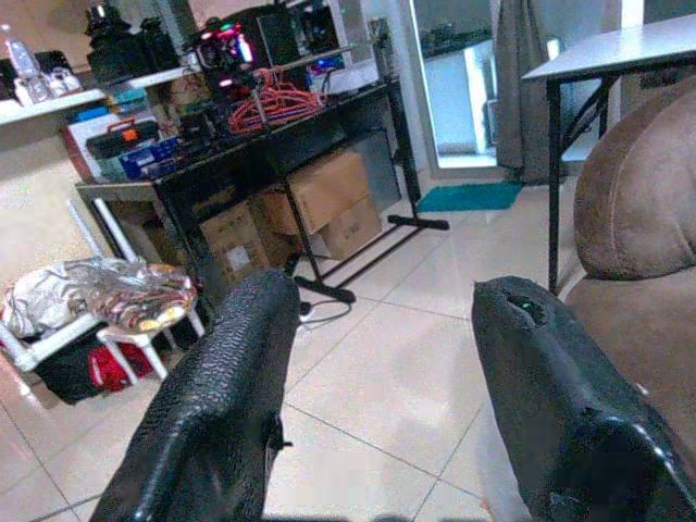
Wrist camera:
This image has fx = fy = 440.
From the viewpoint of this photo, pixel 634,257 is 0.828 meters away.
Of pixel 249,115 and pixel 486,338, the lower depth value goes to pixel 486,338.
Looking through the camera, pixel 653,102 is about 0.860 meters away.
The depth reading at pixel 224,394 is 0.062 meters.
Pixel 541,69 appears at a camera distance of 1.189 meters.
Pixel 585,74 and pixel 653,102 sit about 0.243 meters from each other.
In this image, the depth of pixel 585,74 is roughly 1.056 meters.
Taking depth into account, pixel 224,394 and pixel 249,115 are 1.681 meters apart.
